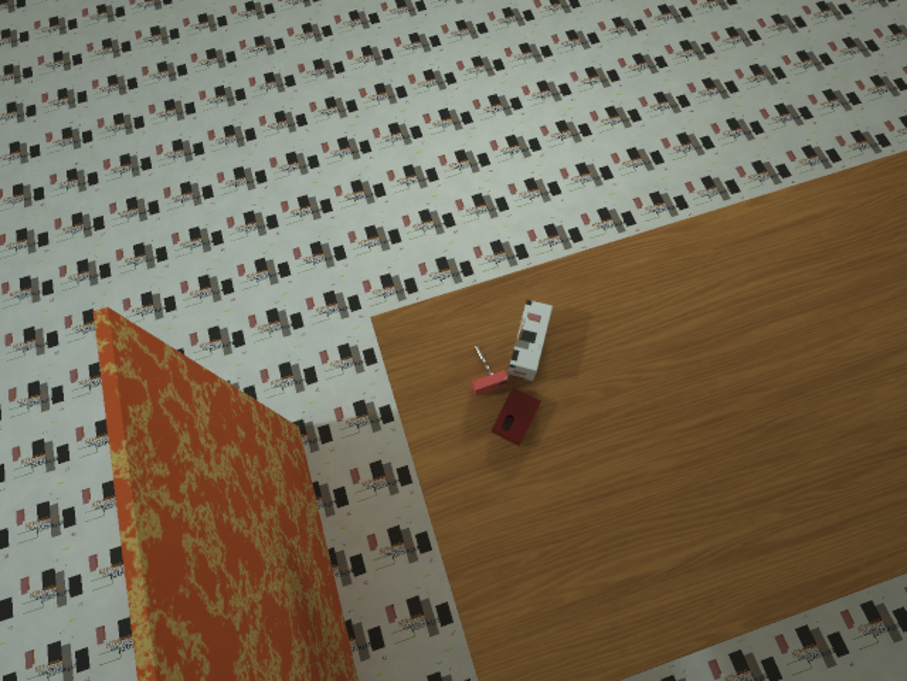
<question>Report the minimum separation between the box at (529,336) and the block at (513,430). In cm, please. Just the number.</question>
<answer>3</answer>
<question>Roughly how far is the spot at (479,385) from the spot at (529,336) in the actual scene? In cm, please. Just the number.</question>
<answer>12</answer>
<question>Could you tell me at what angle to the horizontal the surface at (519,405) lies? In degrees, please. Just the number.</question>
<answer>0</answer>
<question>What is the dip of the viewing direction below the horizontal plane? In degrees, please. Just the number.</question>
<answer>71</answer>
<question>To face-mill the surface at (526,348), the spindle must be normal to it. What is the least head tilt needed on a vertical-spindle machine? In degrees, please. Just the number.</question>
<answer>0</answer>
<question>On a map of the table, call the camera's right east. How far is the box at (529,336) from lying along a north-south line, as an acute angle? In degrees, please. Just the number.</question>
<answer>21</answer>
